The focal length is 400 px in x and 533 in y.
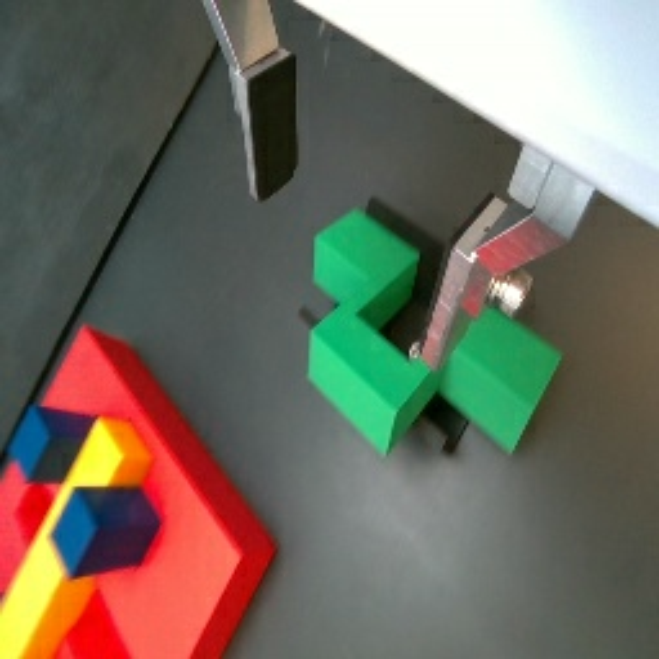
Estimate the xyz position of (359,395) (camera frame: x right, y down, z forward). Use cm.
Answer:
(2.0, 2.6, 22.1)

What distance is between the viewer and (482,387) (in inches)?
9.04

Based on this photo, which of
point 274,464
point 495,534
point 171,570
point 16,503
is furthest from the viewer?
point 16,503

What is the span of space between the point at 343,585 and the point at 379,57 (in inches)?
13.36

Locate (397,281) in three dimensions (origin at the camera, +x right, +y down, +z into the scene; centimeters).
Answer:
(5.1, -2.6, 27.3)

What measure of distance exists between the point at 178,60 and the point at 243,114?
0.359 metres

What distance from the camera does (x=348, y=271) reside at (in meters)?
0.275

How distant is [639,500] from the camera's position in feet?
0.766

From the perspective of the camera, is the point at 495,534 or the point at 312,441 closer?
the point at 495,534

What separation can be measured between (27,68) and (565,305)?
20.29 inches

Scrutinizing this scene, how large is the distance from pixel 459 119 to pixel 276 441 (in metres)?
0.248

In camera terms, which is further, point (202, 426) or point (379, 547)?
point (202, 426)

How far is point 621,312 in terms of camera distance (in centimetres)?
25.7

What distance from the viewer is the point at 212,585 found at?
0.877 feet

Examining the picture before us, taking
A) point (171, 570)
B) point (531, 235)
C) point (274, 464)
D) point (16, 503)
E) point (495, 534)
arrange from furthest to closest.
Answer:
point (16, 503), point (274, 464), point (171, 570), point (495, 534), point (531, 235)

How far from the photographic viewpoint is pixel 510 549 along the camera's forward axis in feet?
0.830

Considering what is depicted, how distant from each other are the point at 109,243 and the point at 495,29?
1.602 feet

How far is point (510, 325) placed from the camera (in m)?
0.249

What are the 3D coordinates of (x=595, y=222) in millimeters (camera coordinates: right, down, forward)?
(188, -56, 273)

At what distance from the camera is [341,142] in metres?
0.368

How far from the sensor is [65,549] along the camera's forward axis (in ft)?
0.820

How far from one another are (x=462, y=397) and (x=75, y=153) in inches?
16.97

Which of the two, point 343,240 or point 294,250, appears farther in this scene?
point 294,250
